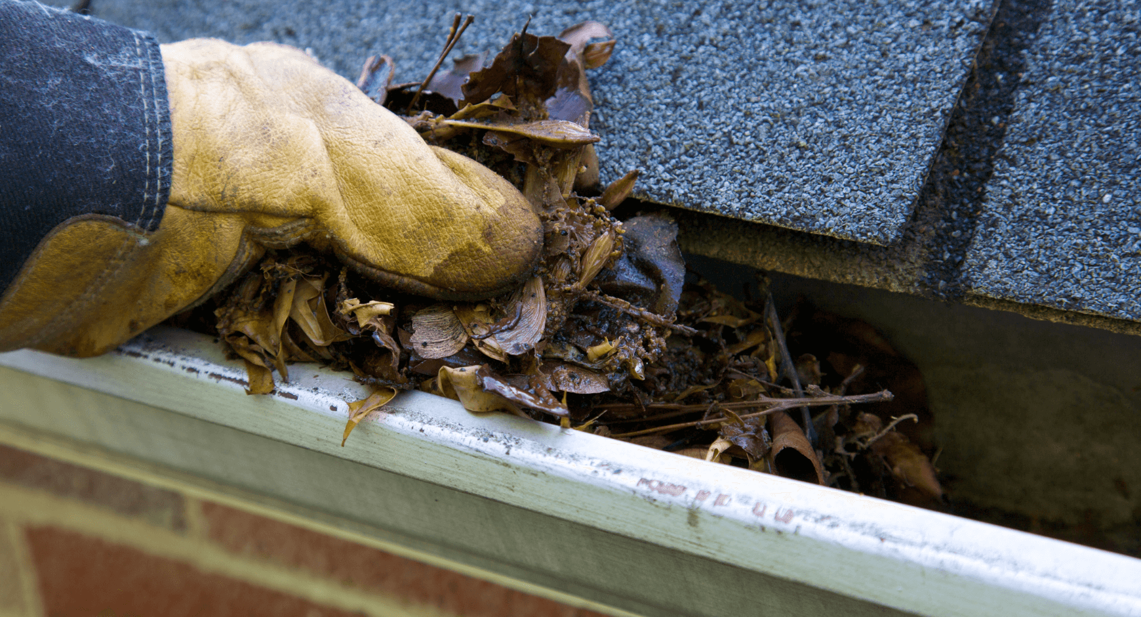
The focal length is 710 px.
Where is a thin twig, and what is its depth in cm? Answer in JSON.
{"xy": [761, 401], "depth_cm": 25.1}
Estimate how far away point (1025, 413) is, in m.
0.30
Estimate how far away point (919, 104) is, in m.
0.25
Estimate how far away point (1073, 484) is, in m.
0.30
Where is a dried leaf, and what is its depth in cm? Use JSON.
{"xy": [538, 132], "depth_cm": 24.5}
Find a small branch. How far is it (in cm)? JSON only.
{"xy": [759, 404], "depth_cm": 25.1}
